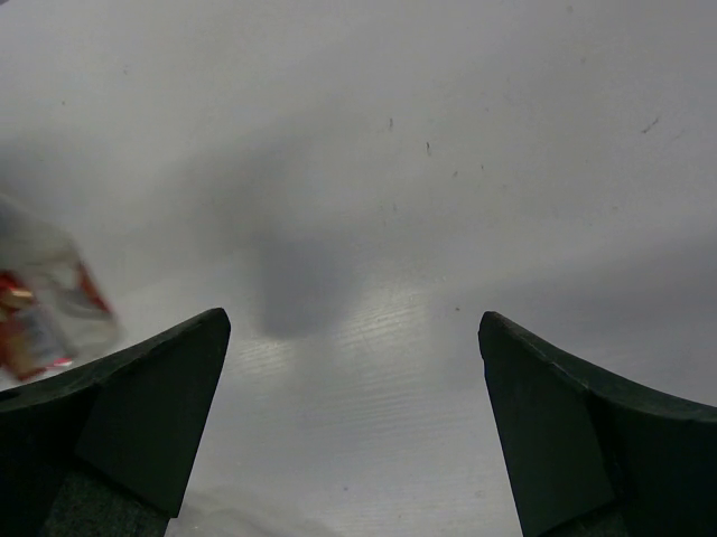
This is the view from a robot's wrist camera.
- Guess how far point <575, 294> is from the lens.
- The depth is 291 millimeters.
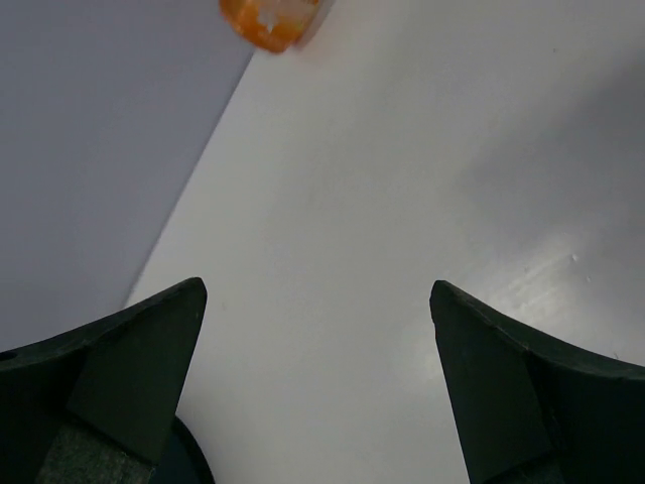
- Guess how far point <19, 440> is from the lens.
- The depth is 65 millimeters.
